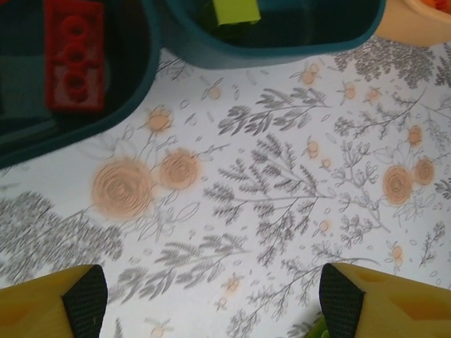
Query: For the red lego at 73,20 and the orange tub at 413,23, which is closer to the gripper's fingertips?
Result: the red lego
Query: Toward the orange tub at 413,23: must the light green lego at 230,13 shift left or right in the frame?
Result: right
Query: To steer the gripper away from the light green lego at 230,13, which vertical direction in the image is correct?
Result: down
